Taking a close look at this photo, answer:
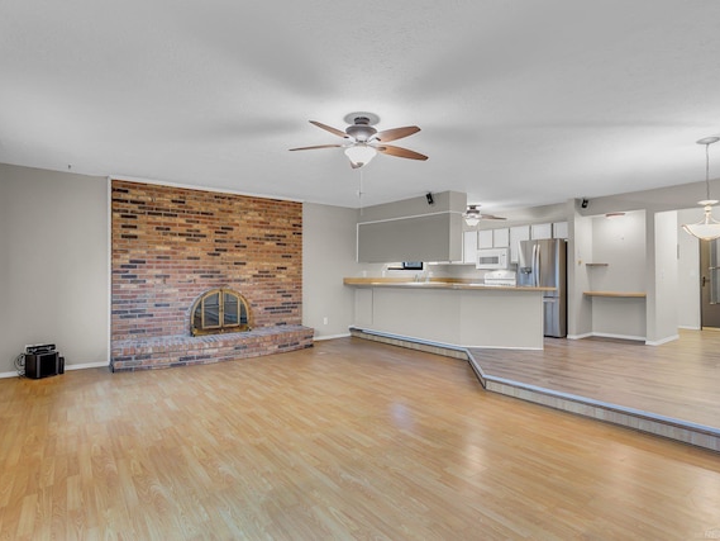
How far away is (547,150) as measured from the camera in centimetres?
403

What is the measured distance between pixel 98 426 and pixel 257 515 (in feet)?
6.44

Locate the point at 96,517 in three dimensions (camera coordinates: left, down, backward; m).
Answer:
(1.35, 1.26, -1.99)

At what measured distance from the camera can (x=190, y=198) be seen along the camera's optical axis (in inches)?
230

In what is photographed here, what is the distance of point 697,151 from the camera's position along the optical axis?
4.04 m

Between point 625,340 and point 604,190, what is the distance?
2587mm

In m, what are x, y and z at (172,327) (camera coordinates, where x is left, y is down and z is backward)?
(2.73, 0.83, -5.69)

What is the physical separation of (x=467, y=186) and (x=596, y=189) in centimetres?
199

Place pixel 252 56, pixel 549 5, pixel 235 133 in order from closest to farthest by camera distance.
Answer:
pixel 549 5, pixel 252 56, pixel 235 133

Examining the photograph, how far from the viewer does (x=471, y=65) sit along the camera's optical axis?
94.5 inches

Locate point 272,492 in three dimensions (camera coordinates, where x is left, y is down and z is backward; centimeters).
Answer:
(50, 128, -224)

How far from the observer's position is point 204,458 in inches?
104

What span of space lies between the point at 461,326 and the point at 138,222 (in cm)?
484

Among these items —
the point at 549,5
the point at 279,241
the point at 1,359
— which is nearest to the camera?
the point at 549,5

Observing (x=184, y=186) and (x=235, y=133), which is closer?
(x=235, y=133)

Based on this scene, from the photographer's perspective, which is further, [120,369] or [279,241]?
[279,241]

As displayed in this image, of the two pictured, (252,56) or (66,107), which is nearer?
(252,56)

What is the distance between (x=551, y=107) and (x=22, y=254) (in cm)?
594

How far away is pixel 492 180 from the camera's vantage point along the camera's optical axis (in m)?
5.37

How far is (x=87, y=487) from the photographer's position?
228cm

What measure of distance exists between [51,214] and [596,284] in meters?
8.58

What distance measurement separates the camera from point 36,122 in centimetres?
336

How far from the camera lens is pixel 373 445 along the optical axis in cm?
286
